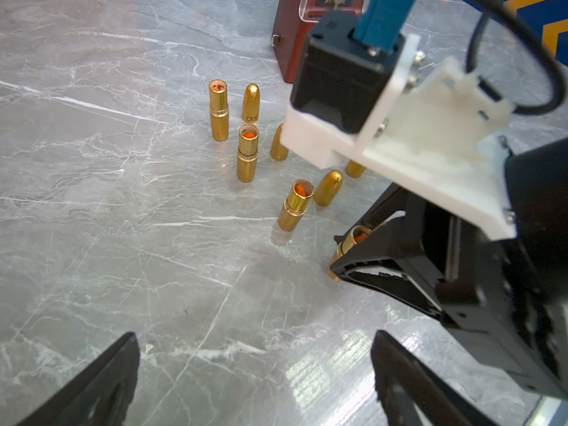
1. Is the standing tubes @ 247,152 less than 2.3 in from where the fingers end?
No
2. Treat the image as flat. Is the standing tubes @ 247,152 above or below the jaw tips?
Above
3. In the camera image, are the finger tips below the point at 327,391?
No
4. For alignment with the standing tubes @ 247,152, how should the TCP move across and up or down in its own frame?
0.3 in left, 1.4 in up
